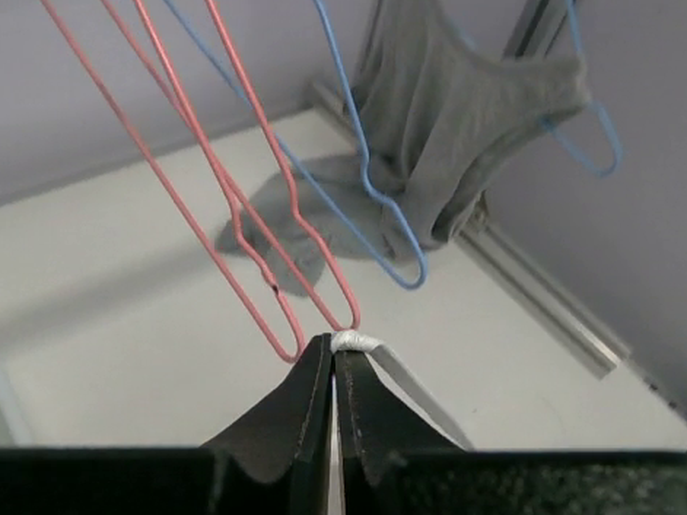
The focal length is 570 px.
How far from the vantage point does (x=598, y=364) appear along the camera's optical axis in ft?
2.302

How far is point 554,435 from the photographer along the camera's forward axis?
639 mm

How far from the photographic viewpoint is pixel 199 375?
1.967 feet

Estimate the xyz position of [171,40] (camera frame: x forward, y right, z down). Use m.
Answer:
(0.717, -0.214, -0.269)

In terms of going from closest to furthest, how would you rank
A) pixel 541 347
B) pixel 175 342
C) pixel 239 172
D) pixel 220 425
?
pixel 220 425
pixel 175 342
pixel 541 347
pixel 239 172

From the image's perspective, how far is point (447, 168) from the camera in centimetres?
63.6

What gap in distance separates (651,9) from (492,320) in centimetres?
38.0

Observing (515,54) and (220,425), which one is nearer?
(220,425)

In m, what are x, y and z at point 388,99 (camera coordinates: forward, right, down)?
(0.712, 0.055, -0.193)

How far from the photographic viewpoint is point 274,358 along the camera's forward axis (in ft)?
2.073

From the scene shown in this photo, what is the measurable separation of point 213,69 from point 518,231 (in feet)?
1.588

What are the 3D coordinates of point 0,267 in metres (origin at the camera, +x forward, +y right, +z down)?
(0.635, -0.385, 0.011)

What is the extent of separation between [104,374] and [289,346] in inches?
7.75

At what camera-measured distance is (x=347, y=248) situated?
74.2cm

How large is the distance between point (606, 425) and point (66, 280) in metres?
0.644

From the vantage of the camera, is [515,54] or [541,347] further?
[541,347]

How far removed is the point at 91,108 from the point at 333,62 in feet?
1.267

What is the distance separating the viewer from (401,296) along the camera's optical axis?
72.2 centimetres

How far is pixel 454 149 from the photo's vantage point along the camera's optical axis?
616 mm

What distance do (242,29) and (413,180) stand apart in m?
0.308

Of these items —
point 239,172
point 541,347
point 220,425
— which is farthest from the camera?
point 239,172

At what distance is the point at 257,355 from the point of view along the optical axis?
0.629 m

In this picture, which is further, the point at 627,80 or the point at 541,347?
the point at 541,347
